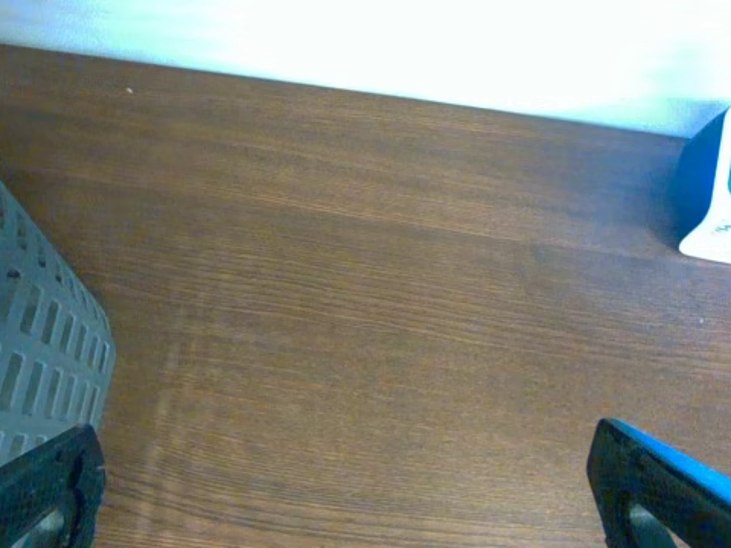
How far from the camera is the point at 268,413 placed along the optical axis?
39.6 centimetres

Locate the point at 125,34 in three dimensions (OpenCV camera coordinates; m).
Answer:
(-0.246, -0.245, 0.495)

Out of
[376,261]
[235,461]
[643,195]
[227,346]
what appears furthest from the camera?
[643,195]

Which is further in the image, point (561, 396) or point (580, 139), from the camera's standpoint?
point (580, 139)

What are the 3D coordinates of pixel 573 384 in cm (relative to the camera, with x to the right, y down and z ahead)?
(17.5, 9.3, 42.1)

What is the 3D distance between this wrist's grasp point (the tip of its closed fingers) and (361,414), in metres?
0.32

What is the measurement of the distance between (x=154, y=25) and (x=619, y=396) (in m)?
0.55

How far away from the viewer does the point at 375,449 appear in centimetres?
39.1

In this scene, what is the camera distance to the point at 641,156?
0.51 metres

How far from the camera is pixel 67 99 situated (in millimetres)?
496

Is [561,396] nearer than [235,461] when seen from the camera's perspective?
No

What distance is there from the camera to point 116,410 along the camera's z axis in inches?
15.32

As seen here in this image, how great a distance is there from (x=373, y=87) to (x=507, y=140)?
150 mm

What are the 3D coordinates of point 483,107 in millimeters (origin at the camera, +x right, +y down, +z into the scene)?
(124, -175, 523)

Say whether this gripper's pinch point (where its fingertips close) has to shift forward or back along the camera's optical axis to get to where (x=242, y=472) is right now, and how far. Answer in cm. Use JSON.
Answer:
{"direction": "forward", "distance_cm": 28.4}

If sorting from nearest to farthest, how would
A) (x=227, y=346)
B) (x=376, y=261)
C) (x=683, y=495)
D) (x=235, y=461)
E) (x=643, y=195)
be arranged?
(x=683, y=495) < (x=235, y=461) < (x=227, y=346) < (x=376, y=261) < (x=643, y=195)

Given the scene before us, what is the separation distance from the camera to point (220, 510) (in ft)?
1.21

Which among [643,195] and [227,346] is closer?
[227,346]

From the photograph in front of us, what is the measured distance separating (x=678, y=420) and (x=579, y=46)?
0.33 m

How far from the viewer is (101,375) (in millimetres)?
369

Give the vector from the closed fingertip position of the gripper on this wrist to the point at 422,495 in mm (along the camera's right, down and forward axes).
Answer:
(48, 137, 286)

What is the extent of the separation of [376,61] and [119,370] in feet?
1.22

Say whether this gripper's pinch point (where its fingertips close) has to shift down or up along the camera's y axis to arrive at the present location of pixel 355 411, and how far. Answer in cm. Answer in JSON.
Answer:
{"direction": "down", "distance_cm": 7.8}

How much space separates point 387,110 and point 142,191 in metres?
0.26

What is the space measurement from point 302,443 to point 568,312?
25.7cm

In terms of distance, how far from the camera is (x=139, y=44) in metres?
0.51

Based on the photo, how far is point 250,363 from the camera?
0.41 m
